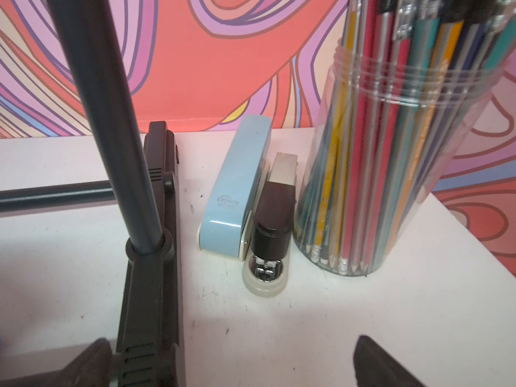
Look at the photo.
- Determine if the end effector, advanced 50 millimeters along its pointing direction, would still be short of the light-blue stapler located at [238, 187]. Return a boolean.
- true
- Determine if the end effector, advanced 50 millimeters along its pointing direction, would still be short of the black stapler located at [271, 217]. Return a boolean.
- true
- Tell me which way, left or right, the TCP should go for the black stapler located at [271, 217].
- right
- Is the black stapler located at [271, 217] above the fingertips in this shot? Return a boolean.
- true
